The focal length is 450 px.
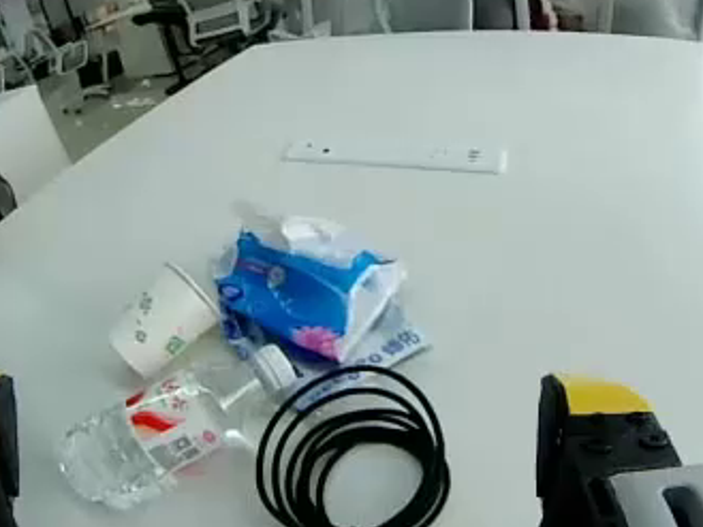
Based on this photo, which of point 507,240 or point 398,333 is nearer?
point 398,333

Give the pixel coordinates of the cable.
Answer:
(353, 461)

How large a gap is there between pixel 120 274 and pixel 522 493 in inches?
17.93

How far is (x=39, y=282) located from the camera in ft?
1.561

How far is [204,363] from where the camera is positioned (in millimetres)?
364

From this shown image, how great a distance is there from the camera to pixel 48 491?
0.879 feet

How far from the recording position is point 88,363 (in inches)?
14.66

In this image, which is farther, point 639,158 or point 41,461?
point 639,158

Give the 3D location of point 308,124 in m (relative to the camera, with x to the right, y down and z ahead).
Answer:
(-0.065, -0.220, 0.693)

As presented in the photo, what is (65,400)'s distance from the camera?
339 millimetres

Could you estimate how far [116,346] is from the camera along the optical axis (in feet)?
1.061

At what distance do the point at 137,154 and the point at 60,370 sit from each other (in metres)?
0.484

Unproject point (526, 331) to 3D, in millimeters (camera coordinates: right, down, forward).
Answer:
(142, 58, 344)

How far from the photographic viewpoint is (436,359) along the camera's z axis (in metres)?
0.341

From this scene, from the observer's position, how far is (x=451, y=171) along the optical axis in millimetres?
529

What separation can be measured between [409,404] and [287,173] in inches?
14.85

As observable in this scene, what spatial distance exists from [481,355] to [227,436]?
0.194 metres

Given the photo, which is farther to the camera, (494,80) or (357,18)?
(357,18)
